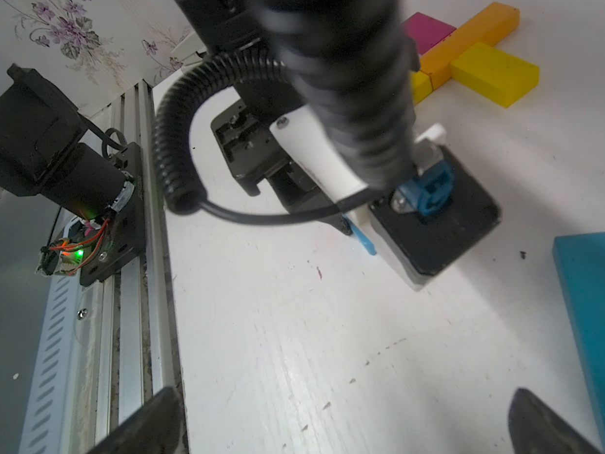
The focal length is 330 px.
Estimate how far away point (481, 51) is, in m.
0.263
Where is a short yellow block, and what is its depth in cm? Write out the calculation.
Position in the image: (488, 71)
Edges: (456, 59), (529, 90)
Size in pixels = √((529 − 456)² + (90 − 59)²) = 79 px
Real size ≈ 6.1 cm
Distance from the camera = focal length × real size ÷ size in pixels = 330 × 6.1 ÷ 79 = 25.5 cm
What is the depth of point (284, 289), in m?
0.233
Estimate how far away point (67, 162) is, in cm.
31.8
